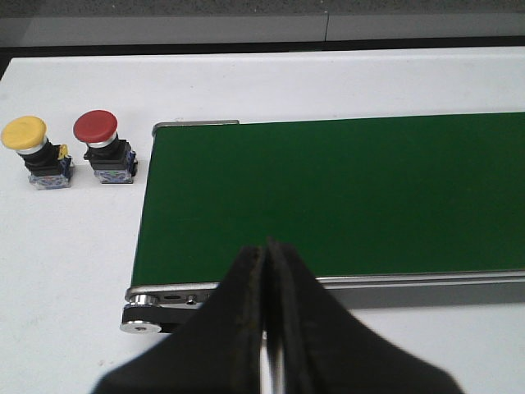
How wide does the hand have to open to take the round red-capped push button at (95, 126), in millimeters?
~37 millimeters.

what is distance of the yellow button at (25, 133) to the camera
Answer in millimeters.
~360 millimeters.

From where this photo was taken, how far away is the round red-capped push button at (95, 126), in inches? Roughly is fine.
~14 inches.

